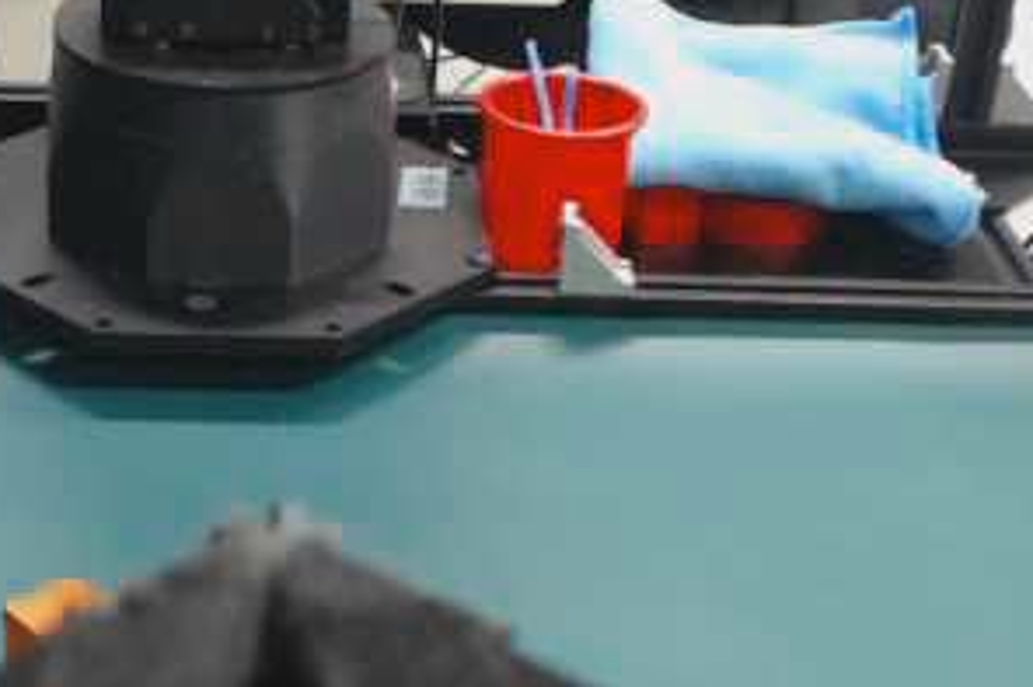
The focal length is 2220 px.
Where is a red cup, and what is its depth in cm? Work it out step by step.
Pixel: (553, 169)
Endpoints: (483, 176), (626, 176)
Apparent span = 626 − 483 = 143 px
Actual span ≈ 5.2 cm
Distance from the camera = focal length × actual span ÷ apparent span = 2220 × 5.2 ÷ 143 = 80.7 cm
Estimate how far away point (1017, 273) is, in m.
0.854
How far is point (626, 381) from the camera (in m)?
0.771
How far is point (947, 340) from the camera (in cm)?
80.4
